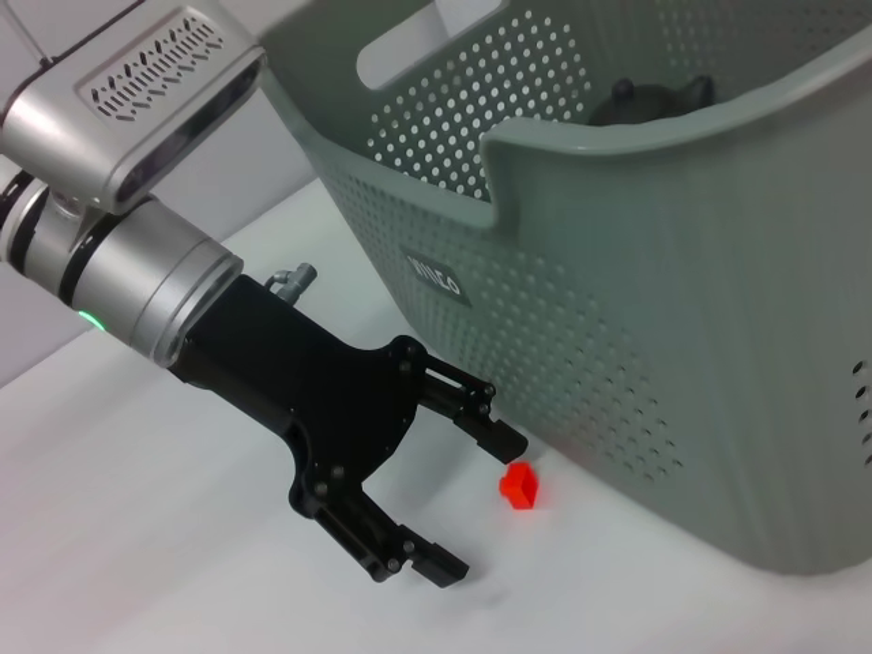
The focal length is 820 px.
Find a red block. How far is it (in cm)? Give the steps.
Position in the image: (518, 487)
Opposite edges: (519, 462), (519, 510)
Span in the image = 510 - 462 = 48 px
Real span ≈ 2.2 cm
Distance from the camera = focal length · real span / span in the image = 820 · 2.2 / 48 = 37.6 cm
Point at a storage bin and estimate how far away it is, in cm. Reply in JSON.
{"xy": [710, 341], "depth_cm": 21.9}
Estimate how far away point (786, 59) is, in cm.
46.3
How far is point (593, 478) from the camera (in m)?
0.373
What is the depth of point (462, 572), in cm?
35.1
